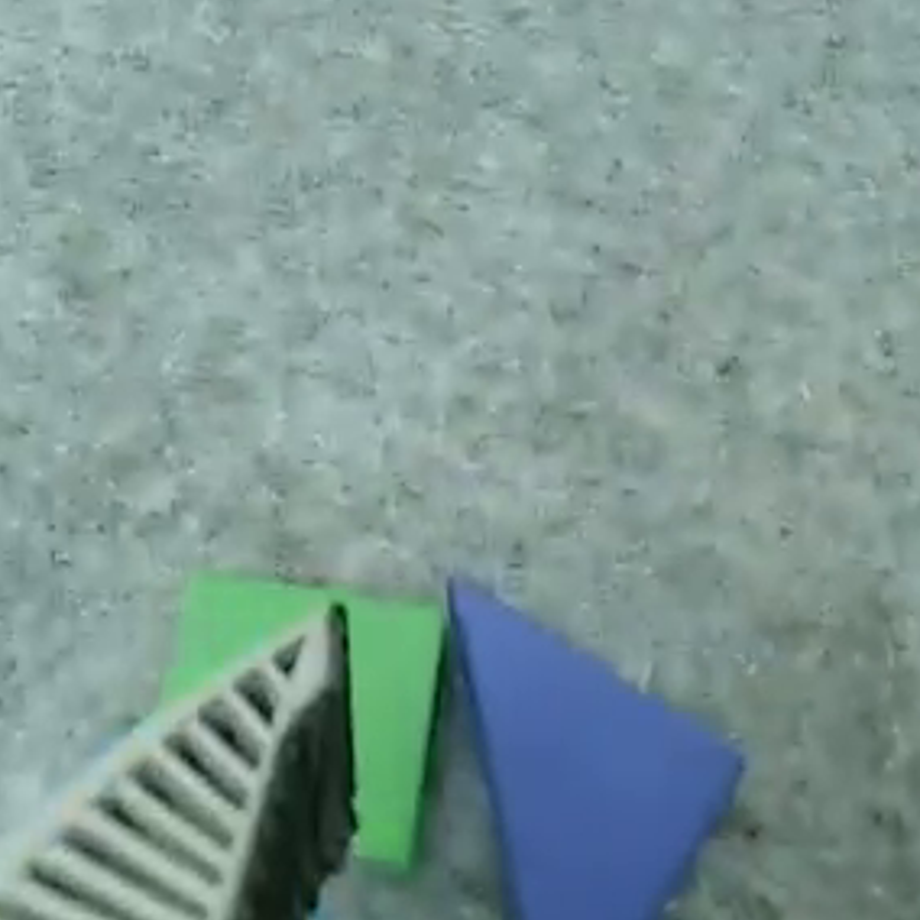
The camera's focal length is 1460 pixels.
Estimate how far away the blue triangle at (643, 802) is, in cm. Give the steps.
Physical size ≈ 3.3 cm
Edges: (496, 831), (738, 784)
Apparent size = √((738 − 496)² + (831 − 784)²) = 247 px
Distance = focal length × physical size / apparent size = 1460 × 3.3 / 247 = 19.5 cm
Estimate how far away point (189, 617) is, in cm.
19.2
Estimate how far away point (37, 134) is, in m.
0.245
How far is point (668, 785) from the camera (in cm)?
19.3
